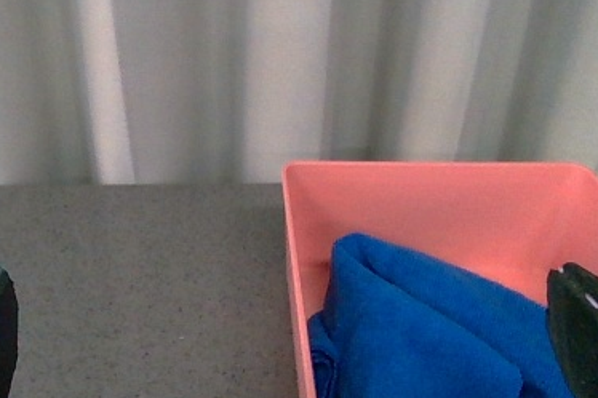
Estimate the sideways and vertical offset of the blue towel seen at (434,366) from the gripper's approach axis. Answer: The alignment correction needed for the blue towel seen at (434,366) in the gripper frame is 5 inches to the right and 10 inches down.
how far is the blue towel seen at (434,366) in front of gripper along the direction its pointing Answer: Counting only the direction the gripper points, the blue towel seen at (434,366) is ahead of the jaw tips by 8 inches.
